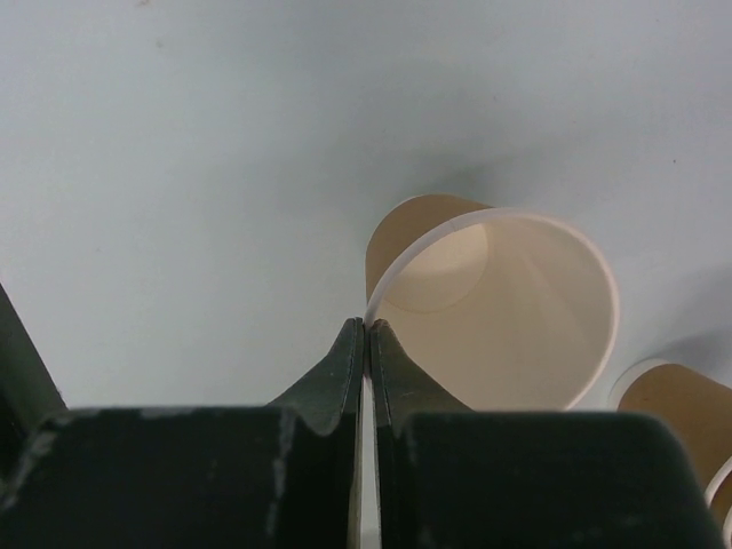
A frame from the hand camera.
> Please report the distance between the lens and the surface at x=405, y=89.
~215 mm
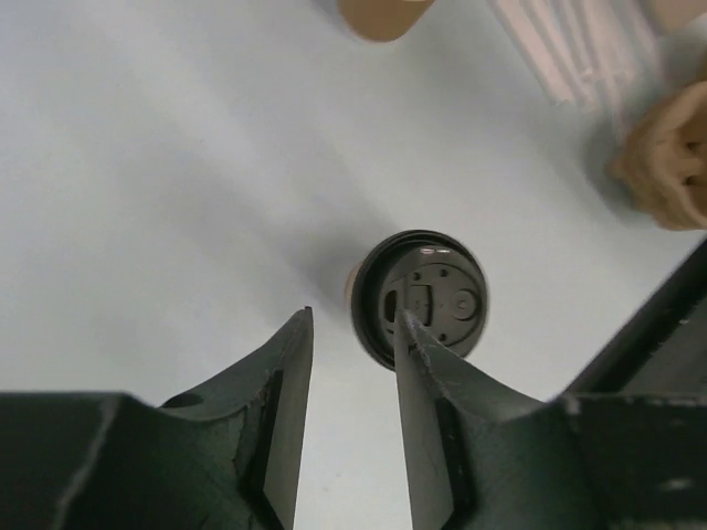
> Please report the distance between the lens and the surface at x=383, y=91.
~354 mm
